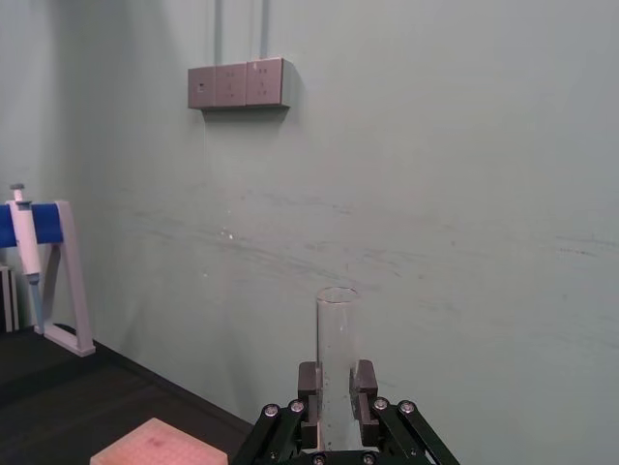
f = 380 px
Q: please estimate depth for the pipette stand seen at column 74, row 276
Give it in cm.
A: 68.6 cm.
Q: Tell me the distance from the viewpoint to the spot at pixel column 400, row 214. Give it in cm.
A: 68.9 cm.
Q: Seen from the camera, which is farther off, the spot at pixel column 127, row 206 or the spot at pixel column 20, row 32?
A: The spot at pixel column 20, row 32.
Q: Which would the camera see as farther away: the spot at pixel column 501, row 46 or the spot at pixel column 23, row 67?
A: The spot at pixel column 23, row 67.
Q: Need the farther of the spot at pixel column 269, row 127 and the spot at pixel column 517, row 273 from the camera.
A: The spot at pixel column 269, row 127.
Q: Measure the pipette stand seen at column 74, row 276 to the spot at pixel column 517, row 273, straight line. Give it in cm.
A: 76.2 cm.
Q: How distant is the spot at pixel column 127, row 206 from the spot at pixel column 23, row 67 in cm?
A: 71.8 cm.
